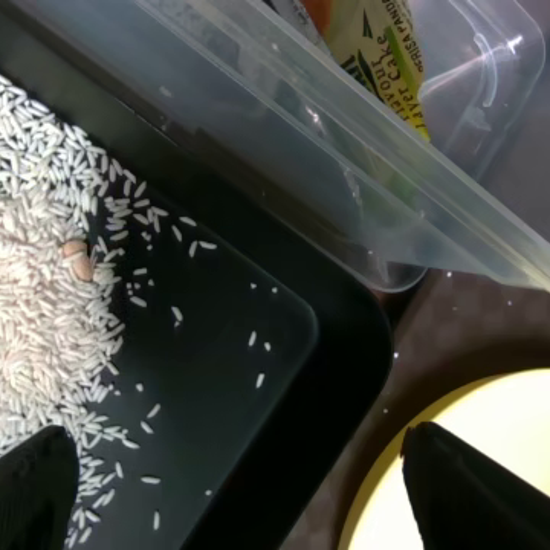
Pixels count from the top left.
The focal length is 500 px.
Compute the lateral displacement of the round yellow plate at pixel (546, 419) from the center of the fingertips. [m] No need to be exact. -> 0.15 metres to the right
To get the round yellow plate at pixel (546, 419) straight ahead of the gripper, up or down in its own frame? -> down
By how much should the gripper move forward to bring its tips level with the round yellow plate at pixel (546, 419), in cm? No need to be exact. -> 11 centimetres
